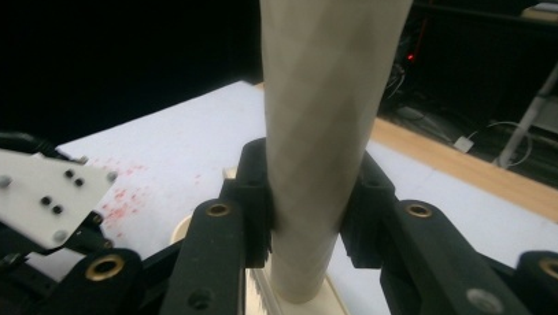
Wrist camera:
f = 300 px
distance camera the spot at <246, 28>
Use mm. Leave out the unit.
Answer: 1440
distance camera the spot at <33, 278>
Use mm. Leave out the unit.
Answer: 178
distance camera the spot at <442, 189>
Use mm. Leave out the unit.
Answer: 359
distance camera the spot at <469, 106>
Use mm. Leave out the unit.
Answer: 1594
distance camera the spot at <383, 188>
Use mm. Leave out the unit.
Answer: 77
